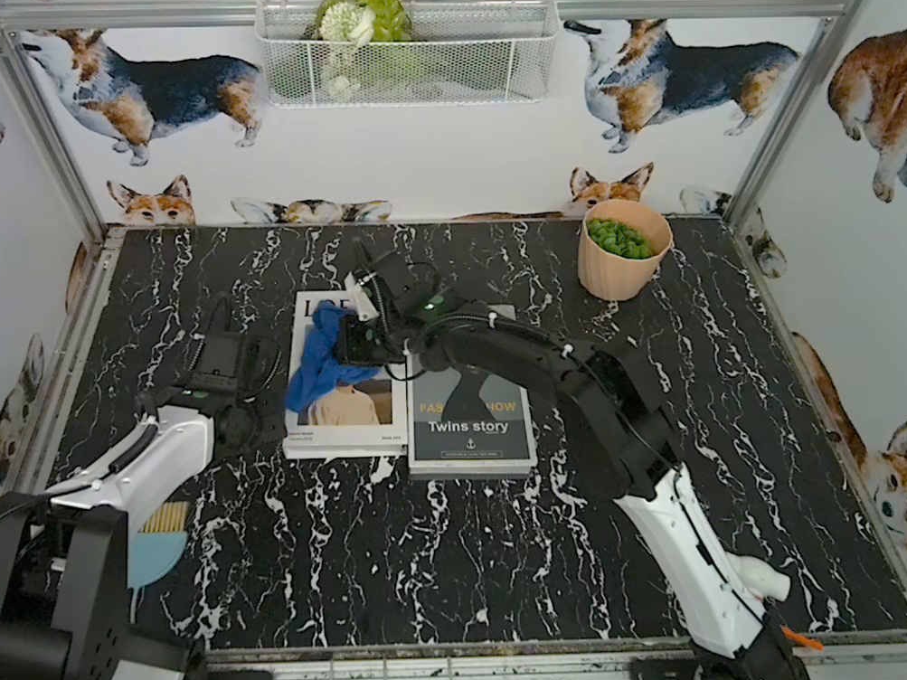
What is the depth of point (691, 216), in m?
1.274
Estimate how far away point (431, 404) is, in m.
0.959
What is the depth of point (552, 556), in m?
0.863
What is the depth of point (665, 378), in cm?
103.4
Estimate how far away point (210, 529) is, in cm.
88.9
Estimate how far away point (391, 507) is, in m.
0.903
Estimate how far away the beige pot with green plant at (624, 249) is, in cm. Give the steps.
Opposite edges: (624, 198), (624, 300)
True size ≈ 17.0 cm
Apparent size = 300 − 198 = 102 px
Focal length ≈ 680 px
Depth = focal length × true size ÷ apparent size = 680 × 17.0 ÷ 102 = 113.3 cm
